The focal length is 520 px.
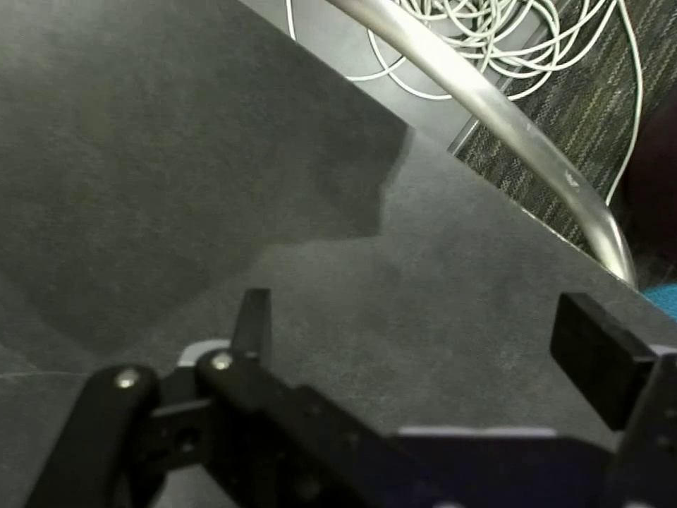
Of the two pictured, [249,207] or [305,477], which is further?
[249,207]

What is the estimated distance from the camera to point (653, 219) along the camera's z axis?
112.6 centimetres

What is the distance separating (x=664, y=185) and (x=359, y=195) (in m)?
0.995

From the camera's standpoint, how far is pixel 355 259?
311mm

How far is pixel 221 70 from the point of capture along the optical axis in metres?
0.271

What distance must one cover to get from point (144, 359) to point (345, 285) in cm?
13.5

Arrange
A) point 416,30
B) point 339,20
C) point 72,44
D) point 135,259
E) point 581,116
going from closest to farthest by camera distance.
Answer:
point 72,44
point 135,259
point 416,30
point 339,20
point 581,116

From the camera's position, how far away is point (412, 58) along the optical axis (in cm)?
36.0

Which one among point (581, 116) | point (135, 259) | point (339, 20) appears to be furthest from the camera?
point (581, 116)

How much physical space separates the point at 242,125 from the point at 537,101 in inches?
39.25

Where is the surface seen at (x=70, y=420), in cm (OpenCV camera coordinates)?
(-4.9, 3.0, 9.2)

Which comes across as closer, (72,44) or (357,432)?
(357,432)

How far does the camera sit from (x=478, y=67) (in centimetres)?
107.4

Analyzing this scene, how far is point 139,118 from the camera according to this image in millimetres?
276

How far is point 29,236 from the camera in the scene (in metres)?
0.291

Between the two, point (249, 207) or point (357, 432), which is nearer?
point (357, 432)

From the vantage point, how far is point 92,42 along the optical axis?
261 millimetres

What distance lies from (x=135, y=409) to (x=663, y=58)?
132.4 centimetres

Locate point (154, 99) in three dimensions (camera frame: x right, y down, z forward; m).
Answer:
(-0.099, -0.083, 0.273)

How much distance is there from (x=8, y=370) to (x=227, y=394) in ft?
0.941

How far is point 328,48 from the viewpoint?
3.501 feet

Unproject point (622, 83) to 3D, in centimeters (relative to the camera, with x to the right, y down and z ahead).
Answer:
(60.1, -36.2, 112.1)

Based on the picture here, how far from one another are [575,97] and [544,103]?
0.067 metres
